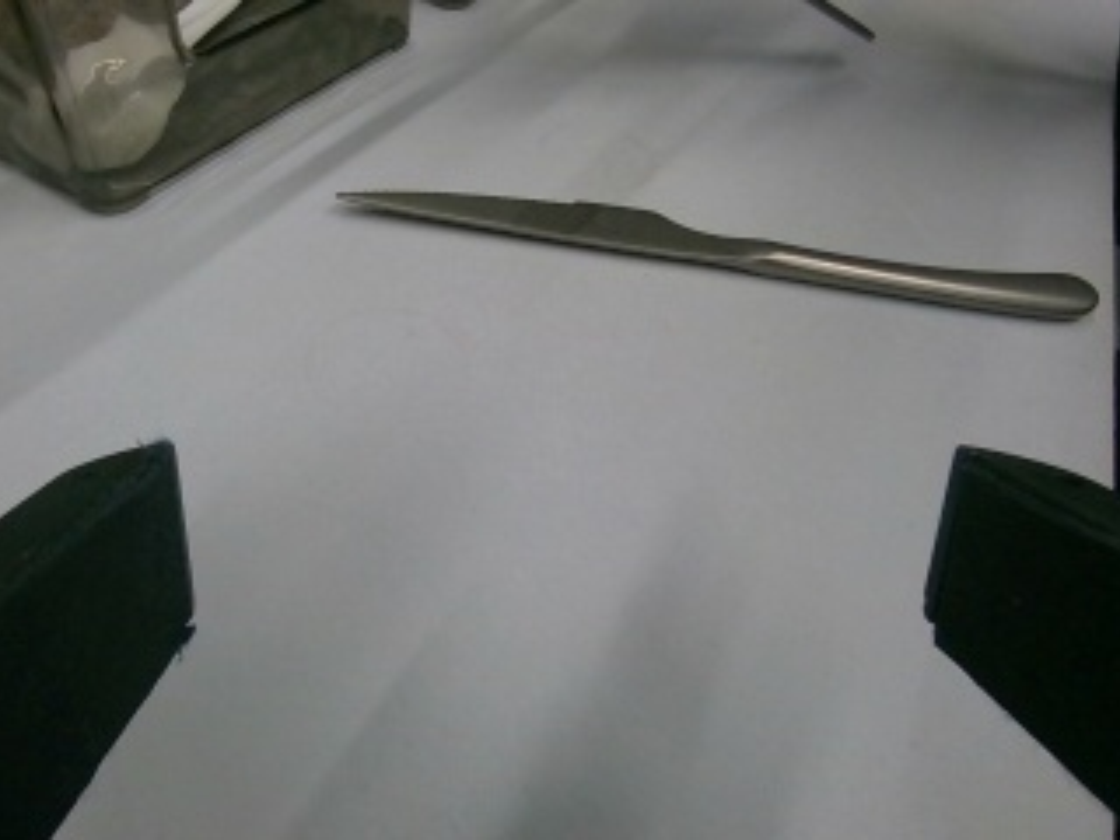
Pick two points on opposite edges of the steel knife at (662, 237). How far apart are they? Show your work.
Actual size ≈ 22.7 cm
Edges: (355, 190), (1096, 304)
Size in the image = √((1096 - 355)² + (304 - 190)²) = 750 px
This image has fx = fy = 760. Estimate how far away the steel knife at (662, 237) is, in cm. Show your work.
Depth = focal length × actual size / size in the image = 760 × 22.7 / 750 = 23.0 cm
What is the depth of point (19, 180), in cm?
21.6
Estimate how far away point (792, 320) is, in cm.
22.0
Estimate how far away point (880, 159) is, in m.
0.284
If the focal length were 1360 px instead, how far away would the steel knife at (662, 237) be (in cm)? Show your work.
Depth = focal length × actual size / size in the image = 1360 × 22.7 / 750 = 41.2 cm
